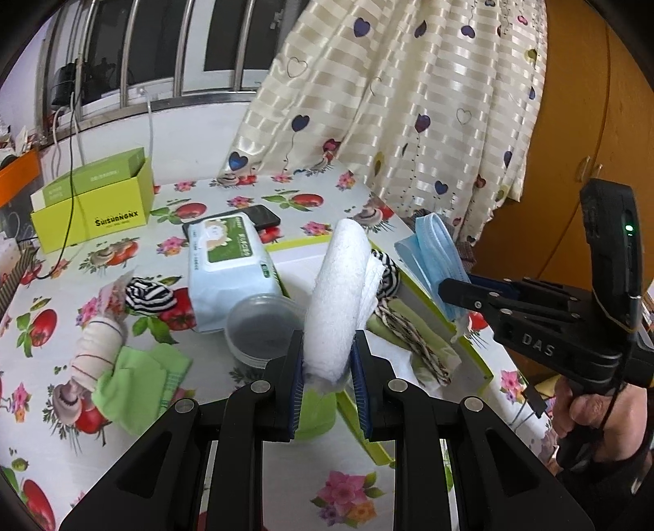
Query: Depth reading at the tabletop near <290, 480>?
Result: 14.9 centimeters
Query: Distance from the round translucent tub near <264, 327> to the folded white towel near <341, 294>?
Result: 10.9 centimeters
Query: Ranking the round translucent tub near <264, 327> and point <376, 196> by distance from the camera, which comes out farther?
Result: Point <376, 196>
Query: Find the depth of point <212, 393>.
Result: 19.4 centimeters
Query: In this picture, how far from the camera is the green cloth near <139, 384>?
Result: 17.1 centimeters
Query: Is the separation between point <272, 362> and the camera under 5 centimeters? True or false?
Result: False
